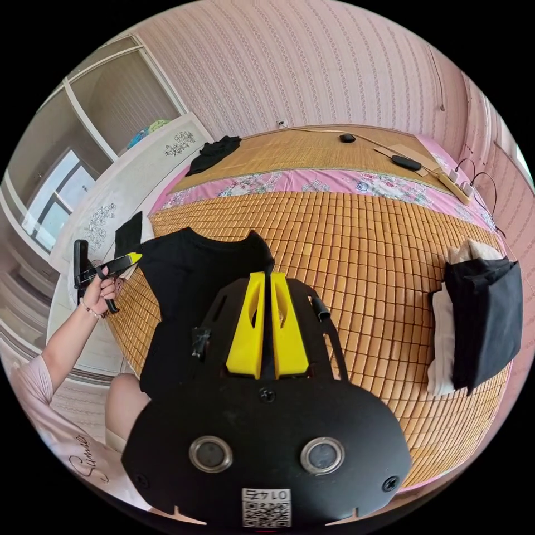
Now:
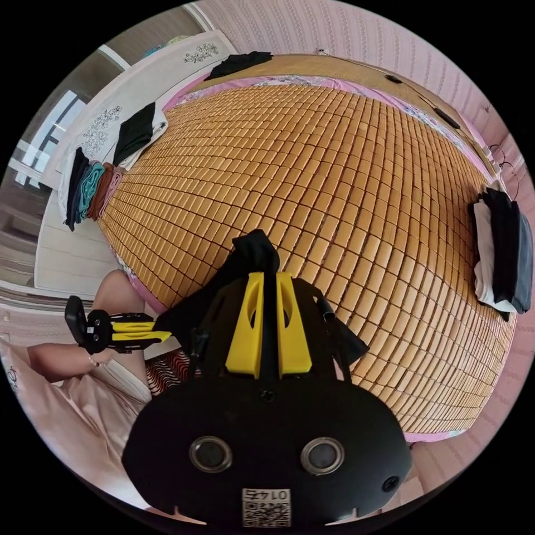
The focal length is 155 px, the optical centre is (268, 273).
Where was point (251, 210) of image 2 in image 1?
hidden
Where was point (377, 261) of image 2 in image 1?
hidden
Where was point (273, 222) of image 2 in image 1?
hidden
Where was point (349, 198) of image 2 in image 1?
hidden
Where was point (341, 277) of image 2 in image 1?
hidden
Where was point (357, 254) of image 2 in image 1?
hidden
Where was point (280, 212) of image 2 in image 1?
hidden
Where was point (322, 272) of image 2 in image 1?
hidden
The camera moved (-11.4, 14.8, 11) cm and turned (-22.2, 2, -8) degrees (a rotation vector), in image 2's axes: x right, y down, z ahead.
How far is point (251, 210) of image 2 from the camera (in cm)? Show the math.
Same point in image 1: hidden, so can't triangulate
Depth by eye: about 24.4 cm
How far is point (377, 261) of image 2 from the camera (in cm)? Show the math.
Same point in image 1: hidden, so can't triangulate
Depth by eye: about 18.6 cm
